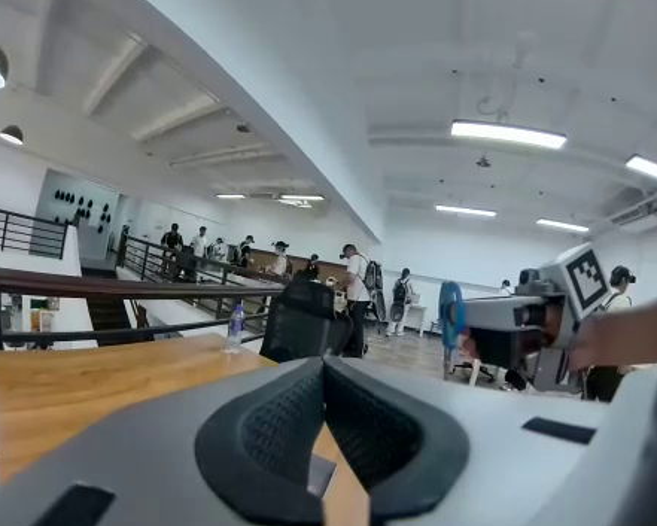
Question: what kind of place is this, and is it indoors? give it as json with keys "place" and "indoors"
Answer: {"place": "large open room with white walls", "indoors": true}

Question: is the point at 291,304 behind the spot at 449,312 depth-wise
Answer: yes

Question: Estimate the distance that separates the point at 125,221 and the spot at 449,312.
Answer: Roughly 7.01 m in a straight line.

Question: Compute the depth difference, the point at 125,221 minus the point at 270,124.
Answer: The point at 125,221 sits 3.15 m further back.

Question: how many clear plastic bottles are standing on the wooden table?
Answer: just one

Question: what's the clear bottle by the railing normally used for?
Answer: holding drinking water

